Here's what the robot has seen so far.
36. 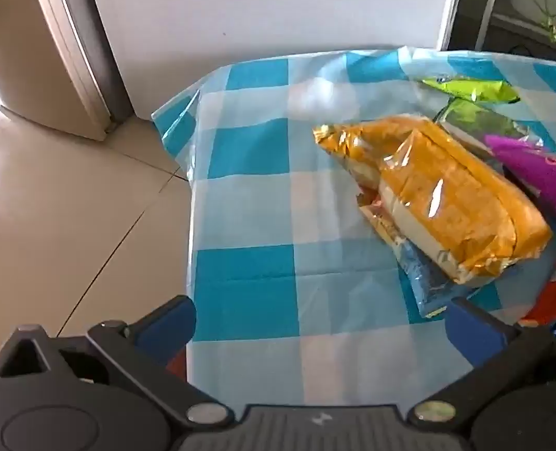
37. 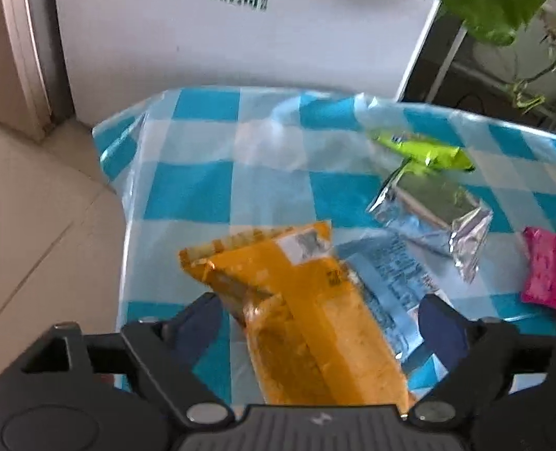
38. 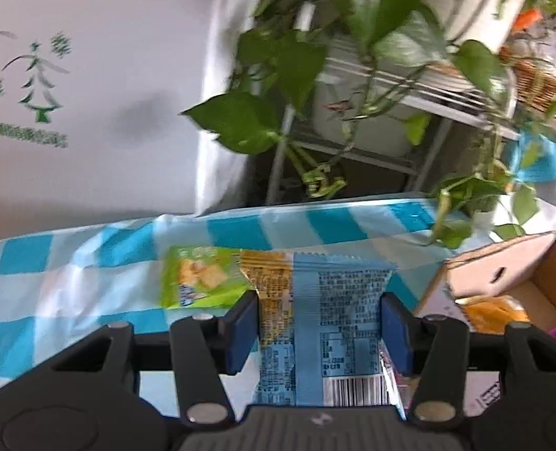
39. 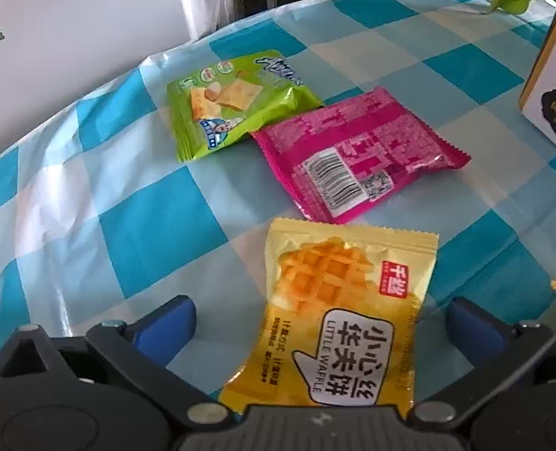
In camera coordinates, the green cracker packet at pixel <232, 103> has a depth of 20.6 centimeters.
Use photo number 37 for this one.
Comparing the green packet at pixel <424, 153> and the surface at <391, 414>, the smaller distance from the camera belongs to the surface at <391, 414>.
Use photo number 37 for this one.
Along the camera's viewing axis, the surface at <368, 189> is 28.2 centimeters out.
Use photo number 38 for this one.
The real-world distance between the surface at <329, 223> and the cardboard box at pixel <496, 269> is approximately 19.0 centimeters.
